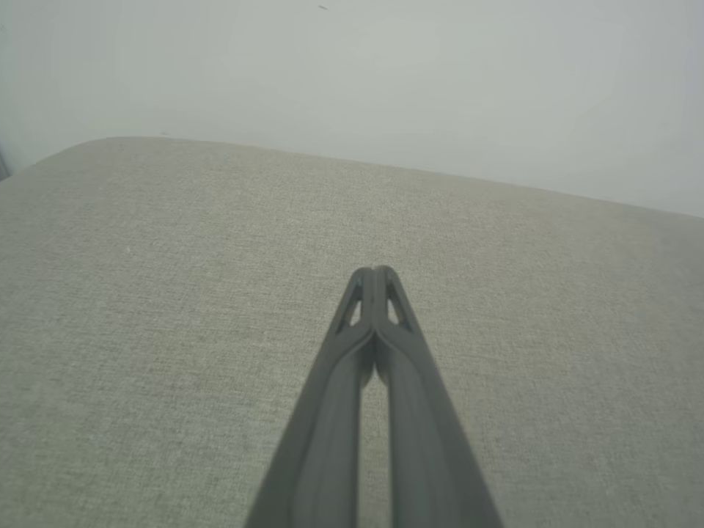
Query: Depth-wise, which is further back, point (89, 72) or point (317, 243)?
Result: point (89, 72)
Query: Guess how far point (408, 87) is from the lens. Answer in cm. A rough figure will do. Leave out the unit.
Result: 58
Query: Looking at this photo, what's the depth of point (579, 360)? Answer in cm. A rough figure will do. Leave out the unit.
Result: 23
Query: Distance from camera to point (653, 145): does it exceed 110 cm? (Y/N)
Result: N
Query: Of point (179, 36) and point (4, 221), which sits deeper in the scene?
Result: point (179, 36)
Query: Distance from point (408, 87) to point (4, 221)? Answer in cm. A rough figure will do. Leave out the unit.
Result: 53
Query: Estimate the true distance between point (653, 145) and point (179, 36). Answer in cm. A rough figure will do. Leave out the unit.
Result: 82
